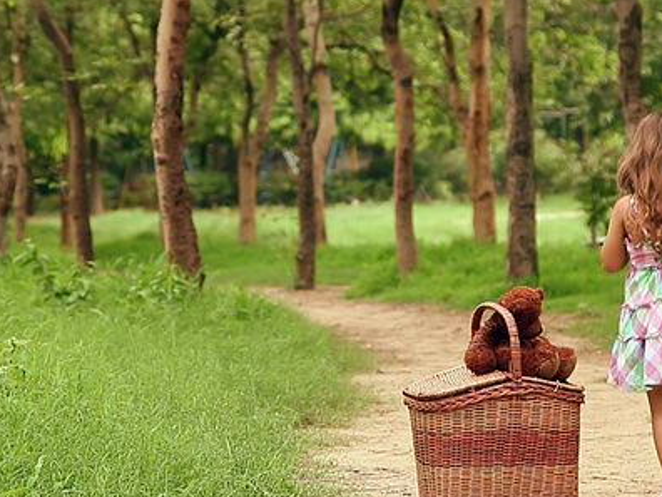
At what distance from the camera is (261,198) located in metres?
60.0

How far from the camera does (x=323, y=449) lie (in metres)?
8.91

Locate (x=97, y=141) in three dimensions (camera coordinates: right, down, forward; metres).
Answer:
(-7.43, -3.41, 50.52)

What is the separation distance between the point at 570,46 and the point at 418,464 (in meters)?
23.3

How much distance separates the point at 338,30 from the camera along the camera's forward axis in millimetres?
30500

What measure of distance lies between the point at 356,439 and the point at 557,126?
53832mm

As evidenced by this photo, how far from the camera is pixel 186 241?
15819 mm

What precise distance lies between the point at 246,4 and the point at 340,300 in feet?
25.7

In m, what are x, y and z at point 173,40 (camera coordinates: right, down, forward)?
(-1.55, -2.04, 15.58)

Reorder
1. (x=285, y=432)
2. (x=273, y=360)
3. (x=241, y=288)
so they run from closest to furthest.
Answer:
1. (x=285, y=432)
2. (x=273, y=360)
3. (x=241, y=288)

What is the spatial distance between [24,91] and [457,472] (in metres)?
23.1

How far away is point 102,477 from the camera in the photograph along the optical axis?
6269 mm

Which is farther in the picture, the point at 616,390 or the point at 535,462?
the point at 616,390

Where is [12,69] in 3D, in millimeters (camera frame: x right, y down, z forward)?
(-7103, -3990, 35391)

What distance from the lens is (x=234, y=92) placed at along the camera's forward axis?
35.4 meters

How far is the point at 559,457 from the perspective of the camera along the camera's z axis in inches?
272

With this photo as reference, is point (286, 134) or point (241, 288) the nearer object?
point (241, 288)

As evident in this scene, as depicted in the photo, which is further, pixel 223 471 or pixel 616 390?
pixel 616 390

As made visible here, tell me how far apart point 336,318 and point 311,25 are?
9.42 meters

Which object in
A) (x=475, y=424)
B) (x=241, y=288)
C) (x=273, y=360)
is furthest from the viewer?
(x=241, y=288)

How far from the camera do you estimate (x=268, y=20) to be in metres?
27.9

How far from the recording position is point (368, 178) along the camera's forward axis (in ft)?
198

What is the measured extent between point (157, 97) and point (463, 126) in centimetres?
1287
